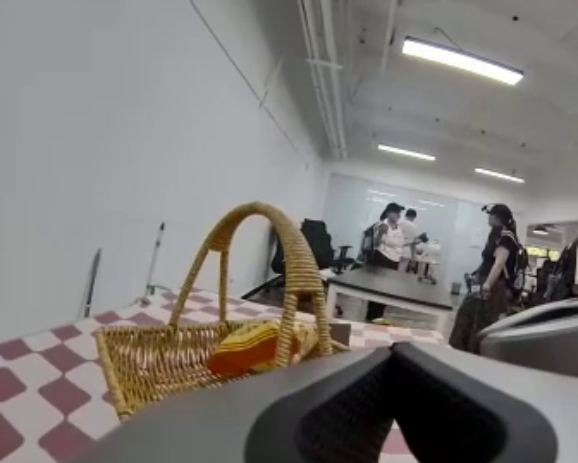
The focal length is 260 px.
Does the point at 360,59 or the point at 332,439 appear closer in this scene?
the point at 332,439

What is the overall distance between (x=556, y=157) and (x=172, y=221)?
20.173ft

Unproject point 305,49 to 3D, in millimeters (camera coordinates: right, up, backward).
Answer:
(62, 2345, -2994)

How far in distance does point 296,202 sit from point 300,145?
95.9 cm

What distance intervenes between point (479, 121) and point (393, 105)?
5.255 ft

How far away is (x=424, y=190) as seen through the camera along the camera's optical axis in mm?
4448

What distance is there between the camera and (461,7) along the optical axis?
1700 mm

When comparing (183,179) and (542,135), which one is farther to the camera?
(542,135)

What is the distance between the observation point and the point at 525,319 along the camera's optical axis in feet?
0.457

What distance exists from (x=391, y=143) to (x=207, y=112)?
4108mm

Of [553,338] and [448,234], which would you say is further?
[448,234]

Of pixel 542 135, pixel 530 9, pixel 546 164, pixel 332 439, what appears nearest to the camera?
pixel 332 439

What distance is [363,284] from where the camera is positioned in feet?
5.151

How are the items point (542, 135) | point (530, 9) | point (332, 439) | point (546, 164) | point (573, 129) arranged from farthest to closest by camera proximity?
point (546, 164), point (542, 135), point (573, 129), point (530, 9), point (332, 439)

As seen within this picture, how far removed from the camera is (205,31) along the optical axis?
4.784 ft

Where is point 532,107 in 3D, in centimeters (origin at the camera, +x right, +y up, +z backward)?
(341.3, 188.5, -242.0)

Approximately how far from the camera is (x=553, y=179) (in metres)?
3.306

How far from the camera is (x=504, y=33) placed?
1.674 m

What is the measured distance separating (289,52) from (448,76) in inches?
86.76

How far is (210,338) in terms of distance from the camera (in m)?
0.270

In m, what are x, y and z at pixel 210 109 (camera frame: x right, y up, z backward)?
(-0.597, 0.849, -1.831)

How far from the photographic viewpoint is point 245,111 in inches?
89.49

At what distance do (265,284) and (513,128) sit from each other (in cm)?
481.9
